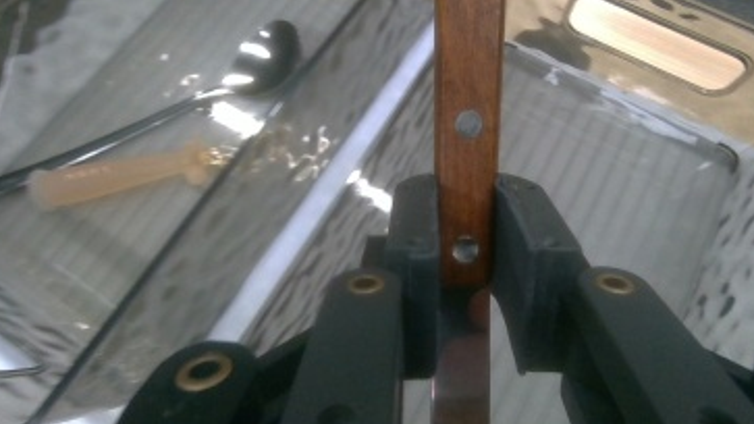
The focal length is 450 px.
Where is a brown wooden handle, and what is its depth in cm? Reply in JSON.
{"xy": [464, 88], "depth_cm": 8.1}
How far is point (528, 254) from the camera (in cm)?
7.0
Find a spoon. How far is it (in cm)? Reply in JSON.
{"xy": [268, 55], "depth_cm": 23.3}
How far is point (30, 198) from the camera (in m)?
0.24
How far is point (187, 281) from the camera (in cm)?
17.4
